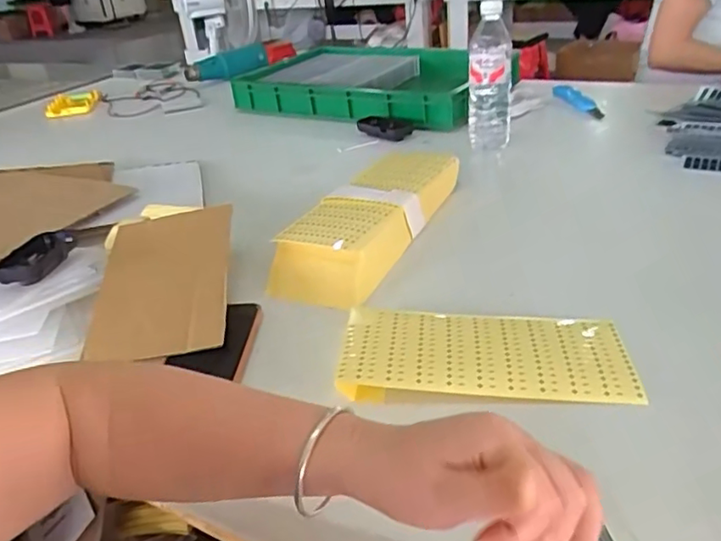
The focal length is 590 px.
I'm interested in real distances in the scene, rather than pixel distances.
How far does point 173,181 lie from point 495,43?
581 mm

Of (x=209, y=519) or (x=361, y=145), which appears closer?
(x=209, y=519)

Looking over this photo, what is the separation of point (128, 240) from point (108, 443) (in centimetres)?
41.2

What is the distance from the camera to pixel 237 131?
4.392ft

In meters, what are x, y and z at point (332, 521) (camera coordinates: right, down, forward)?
(-0.018, 0.166, 0.394)

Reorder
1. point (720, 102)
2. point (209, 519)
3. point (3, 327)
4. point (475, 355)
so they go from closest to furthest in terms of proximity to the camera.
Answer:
1. point (209, 519)
2. point (475, 355)
3. point (3, 327)
4. point (720, 102)

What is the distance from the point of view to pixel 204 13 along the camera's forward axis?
2197 millimetres

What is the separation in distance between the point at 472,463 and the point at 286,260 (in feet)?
1.374

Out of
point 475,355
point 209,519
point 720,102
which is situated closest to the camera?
point 209,519

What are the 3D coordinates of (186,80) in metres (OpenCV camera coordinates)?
(-0.464, -0.507, 1.581)

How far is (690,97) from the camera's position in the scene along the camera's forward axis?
3.437 ft

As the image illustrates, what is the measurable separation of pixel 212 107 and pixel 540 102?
0.739 meters

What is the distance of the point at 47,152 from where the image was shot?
4.699ft

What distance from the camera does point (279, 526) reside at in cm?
39.9

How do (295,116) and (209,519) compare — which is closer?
(209,519)

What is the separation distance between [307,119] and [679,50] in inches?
33.62

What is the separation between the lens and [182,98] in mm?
1474

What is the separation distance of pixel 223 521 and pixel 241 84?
104.3 centimetres

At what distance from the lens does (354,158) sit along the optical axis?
1.047 metres

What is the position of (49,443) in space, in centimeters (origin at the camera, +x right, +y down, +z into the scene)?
(-16.5, 9.2, 31.6)

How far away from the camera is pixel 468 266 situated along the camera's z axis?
2.290ft

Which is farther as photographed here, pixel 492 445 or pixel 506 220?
pixel 506 220

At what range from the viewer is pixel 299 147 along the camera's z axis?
1.165 meters
